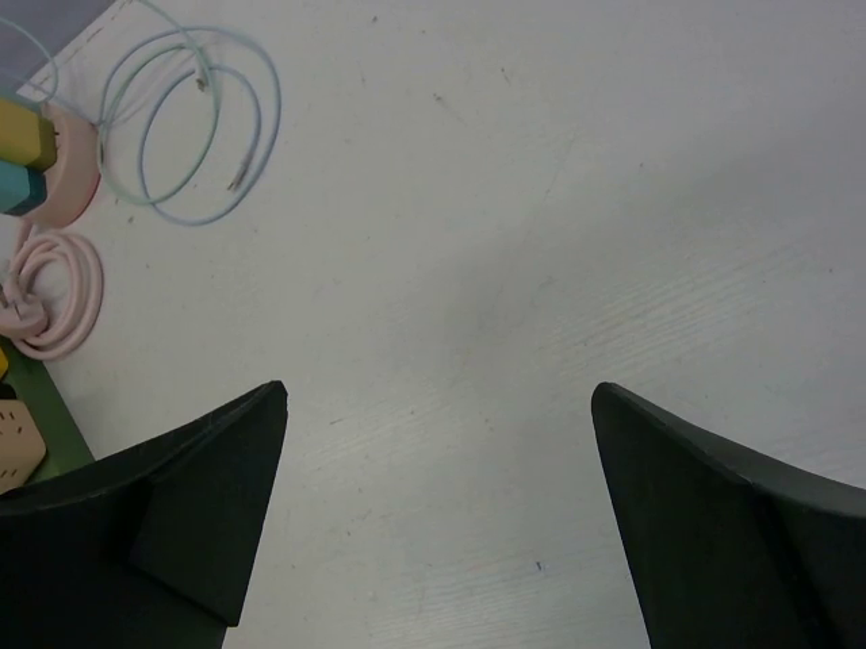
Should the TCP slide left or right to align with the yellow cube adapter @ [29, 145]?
left
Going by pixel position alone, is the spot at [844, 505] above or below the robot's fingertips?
below
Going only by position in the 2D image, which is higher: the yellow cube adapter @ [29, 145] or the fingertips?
the yellow cube adapter @ [29, 145]
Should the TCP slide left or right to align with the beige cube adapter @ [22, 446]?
left
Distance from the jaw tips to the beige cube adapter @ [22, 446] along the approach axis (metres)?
approx. 0.091m
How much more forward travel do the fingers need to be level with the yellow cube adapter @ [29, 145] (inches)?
approx. 11.3in
